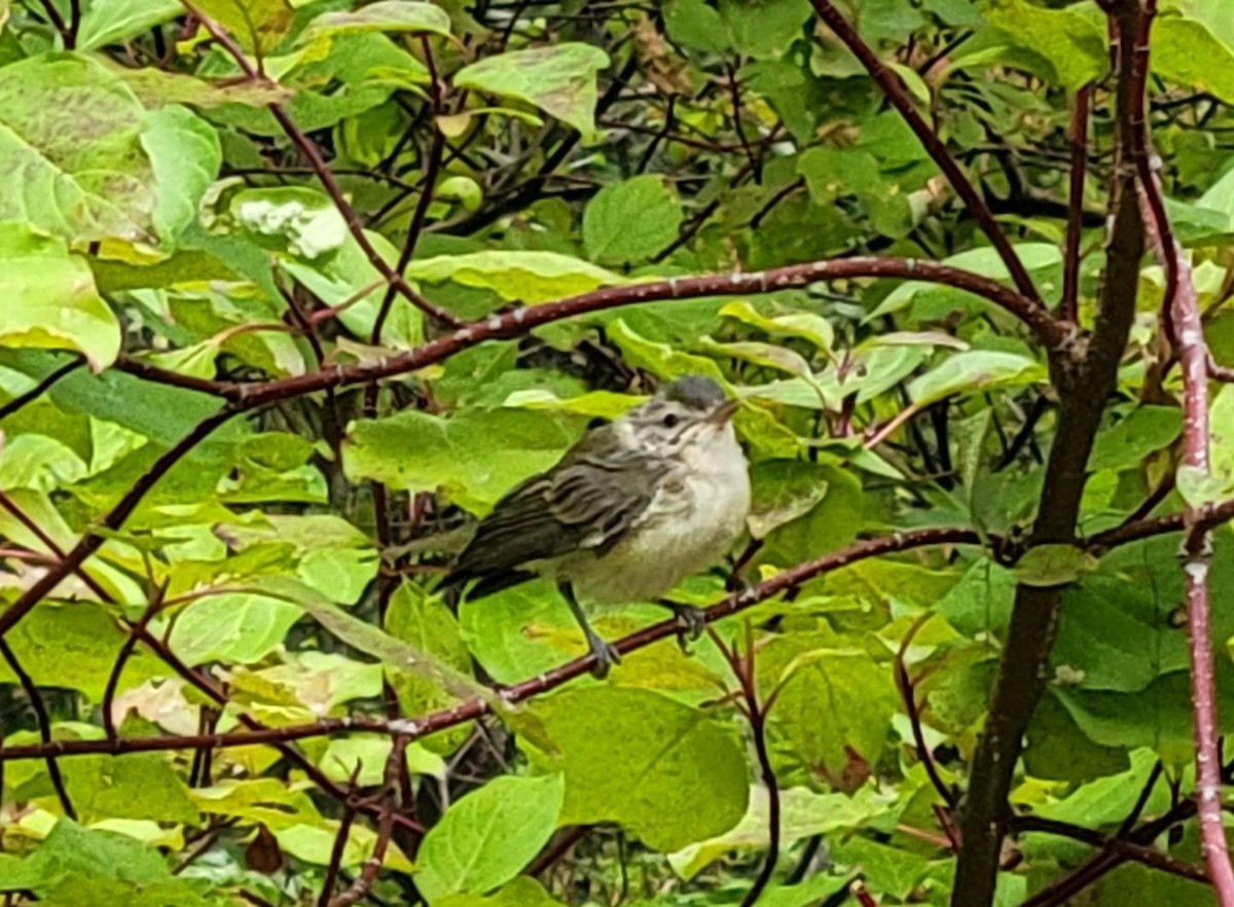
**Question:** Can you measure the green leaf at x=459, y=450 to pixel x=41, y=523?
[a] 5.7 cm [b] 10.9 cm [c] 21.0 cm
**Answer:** [b] 10.9 cm

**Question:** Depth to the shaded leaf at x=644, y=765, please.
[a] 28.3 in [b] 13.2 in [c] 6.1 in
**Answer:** [a] 28.3 in

